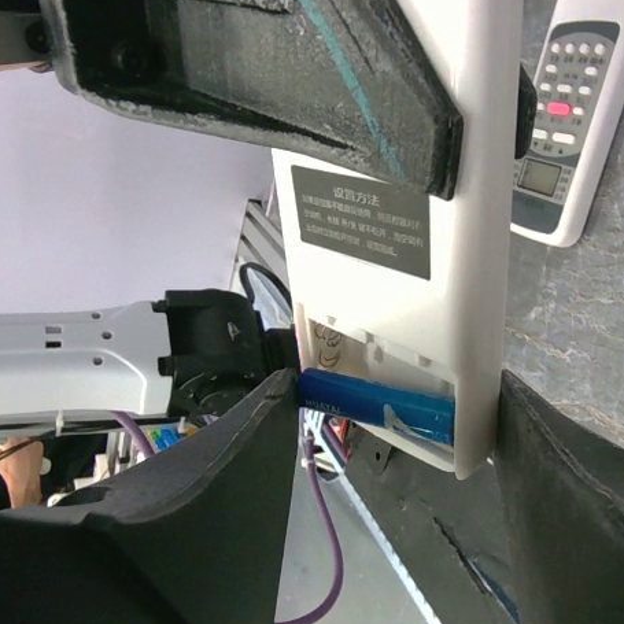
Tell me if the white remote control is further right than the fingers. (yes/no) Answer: Yes
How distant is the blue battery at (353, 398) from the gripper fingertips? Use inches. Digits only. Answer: 0.6
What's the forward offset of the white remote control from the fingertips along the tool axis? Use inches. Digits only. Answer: 8.0
